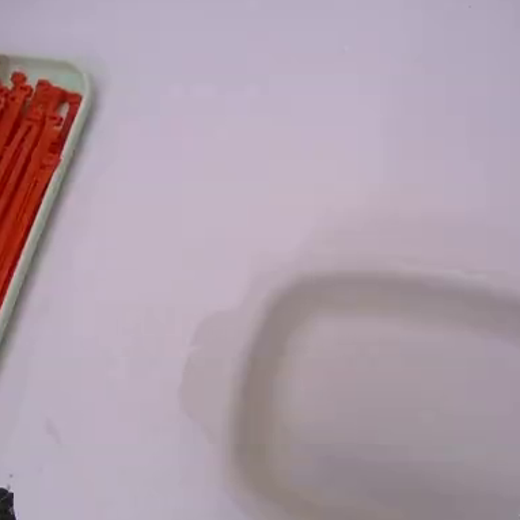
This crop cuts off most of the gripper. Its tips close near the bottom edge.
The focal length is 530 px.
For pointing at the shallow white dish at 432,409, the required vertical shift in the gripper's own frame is down.
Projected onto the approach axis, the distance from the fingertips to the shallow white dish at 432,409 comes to 16.4 cm.
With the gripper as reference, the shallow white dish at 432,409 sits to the right.
